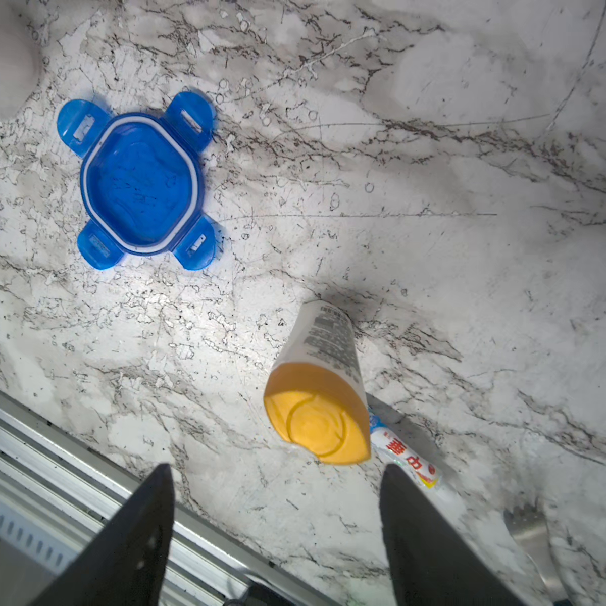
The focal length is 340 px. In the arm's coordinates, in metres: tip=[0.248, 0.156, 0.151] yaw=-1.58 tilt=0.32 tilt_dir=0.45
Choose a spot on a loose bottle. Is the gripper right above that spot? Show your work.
Loose bottle: pixel (318, 399)
Spot straight below the gripper: (291, 437)
Offset right in the image ~ 0.009 m
Offset up in the image ~ 0.013 m
Image right, in the arm's axes = (cos(yaw), sin(yaw)) = (cos(-1.58), sin(-1.58)) = (-0.009, -1.000)
Image up, in the arm's axes = (-sin(yaw), cos(yaw)) = (1.000, -0.009)
Move = offset right * image right + offset up * image up = 0.009 * (-0.009, -1.000) + 0.013 * (1.000, -0.009) = (0.013, -0.009) m
Target = tip + move = (0.248, 0.156) + (0.013, -0.009) = (0.261, 0.147) m
Distance to move = sqrt(0.013**2 + (-0.009)**2) = 0.016 m
Lined up (within 0.02 m)? 0.016 < 0.02, so yes
